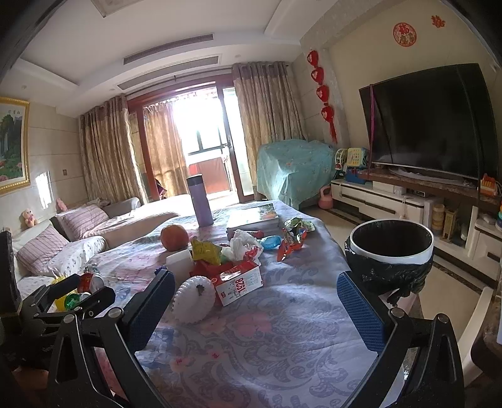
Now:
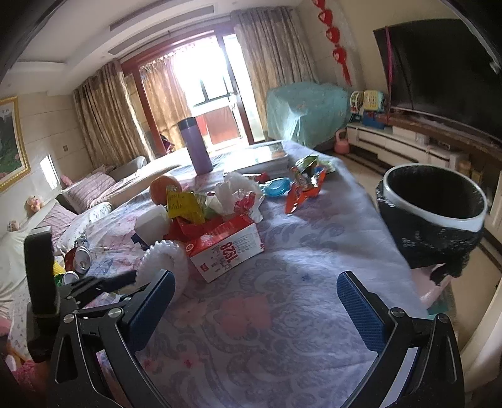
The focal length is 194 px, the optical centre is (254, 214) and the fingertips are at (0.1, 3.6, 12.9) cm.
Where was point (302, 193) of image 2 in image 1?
[290, 247]
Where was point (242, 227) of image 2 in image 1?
[250, 268]
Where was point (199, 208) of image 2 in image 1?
[217, 254]
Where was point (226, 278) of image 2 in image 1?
[237, 303]
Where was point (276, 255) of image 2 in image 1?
[272, 288]
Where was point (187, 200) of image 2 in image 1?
[209, 248]
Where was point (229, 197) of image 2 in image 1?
[240, 249]
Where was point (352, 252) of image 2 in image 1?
[323, 285]
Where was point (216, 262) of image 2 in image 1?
[231, 291]
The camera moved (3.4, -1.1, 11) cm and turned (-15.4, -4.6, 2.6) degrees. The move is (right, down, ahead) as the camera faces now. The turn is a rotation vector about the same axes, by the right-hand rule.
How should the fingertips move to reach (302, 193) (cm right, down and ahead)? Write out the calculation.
Match in image 1: (290, 247)
Lens distortion: small
With the camera's turn undone = (290, 247) rotated by (15.4, 4.6, -2.6) degrees = (306, 193)
Parallax in x = 306 - 302 = 4 px, too small to triangulate
Estimated depth ≈ 27.3 cm
Right of the camera ≈ 7.1 cm
Down from the camera ≈ -3.1 cm
Offset = (right, down, depth) - fingertips = (7.1, -3.1, 27.3) - (0.1, 3.6, 12.9) = (7.0, -6.7, 14.4) cm
Would the fingertips close on that exact spot? no
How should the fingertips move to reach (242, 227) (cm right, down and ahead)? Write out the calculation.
Match in image 1: (250, 268)
Lens distortion: small
With the camera's turn undone = (250, 268) rotated by (15.4, 4.6, -2.6) degrees = (267, 214)
Parallax in x = 267 - 242 = 25 px
Pixels from centre = 267 - 254 = 13 px
Depth = (focal length * move right - pixels from centre * move ahead) / parallax = (194 * 3.4 - 13 * 11) / 25 = (659.6 - 143) / 25 = 516.6 / 25 = 20.7 cm
Right of the camera = (x - centre x) * depth / focal length = (242 - 254) * 20.7 / 194 = -1.3 cm
Down from the camera = (y - centre y) * depth / focal length = (227 - 214) * 20.7 / 194 = 1.4 cm
Offset = (right, down, depth) - fingertips = (-1.3, 1.4, 20.7) - (0.1, 3.6, 12.9) = (-1.4, -2.2, 7.8) cm
Would the fingertips close on that exact spot? no
